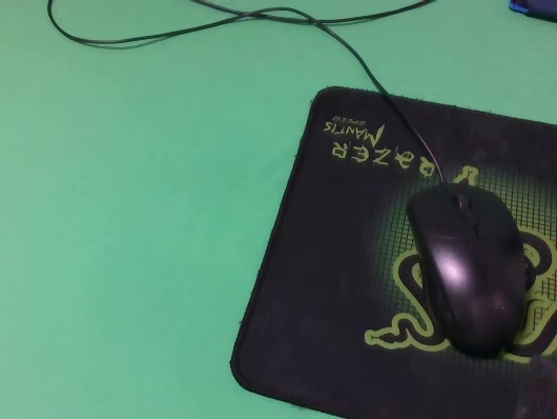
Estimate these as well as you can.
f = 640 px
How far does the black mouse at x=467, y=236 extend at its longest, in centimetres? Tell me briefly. 10.8 centimeters or so.
